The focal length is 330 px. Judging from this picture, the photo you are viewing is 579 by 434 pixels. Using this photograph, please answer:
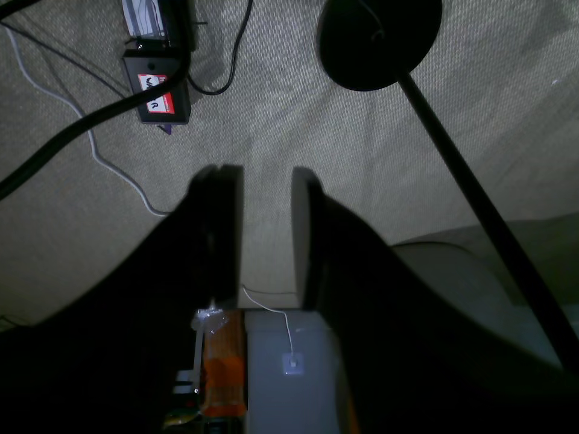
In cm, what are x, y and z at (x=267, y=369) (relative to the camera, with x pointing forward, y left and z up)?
(144.9, 10.1, -67.1)

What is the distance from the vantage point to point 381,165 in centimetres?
90.1

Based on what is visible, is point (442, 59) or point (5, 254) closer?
point (442, 59)

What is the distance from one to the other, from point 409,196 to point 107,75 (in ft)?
2.743

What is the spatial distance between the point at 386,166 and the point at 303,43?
0.405m

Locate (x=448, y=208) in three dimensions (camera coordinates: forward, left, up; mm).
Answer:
(1062, -485, 25)

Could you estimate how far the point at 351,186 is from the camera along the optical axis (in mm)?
951

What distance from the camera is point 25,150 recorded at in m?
0.756

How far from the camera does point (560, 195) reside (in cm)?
106.9

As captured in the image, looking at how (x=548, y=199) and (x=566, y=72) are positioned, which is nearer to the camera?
(x=566, y=72)

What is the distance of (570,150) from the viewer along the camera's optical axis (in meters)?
0.926

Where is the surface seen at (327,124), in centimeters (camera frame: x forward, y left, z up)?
(78.6, -8.7, 21.7)

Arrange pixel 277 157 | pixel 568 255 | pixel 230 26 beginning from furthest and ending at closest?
pixel 568 255
pixel 277 157
pixel 230 26

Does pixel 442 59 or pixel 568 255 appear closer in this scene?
pixel 442 59

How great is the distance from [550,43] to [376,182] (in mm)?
451

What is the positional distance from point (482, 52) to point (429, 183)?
36.4cm

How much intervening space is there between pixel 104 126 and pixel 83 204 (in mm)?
294

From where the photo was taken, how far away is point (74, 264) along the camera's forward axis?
1.088 m

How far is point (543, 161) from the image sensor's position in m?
0.947

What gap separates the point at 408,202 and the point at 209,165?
0.600 metres

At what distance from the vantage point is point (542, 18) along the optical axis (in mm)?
656

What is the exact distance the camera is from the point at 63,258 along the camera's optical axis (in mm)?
1061

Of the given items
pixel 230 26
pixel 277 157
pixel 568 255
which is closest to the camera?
pixel 230 26
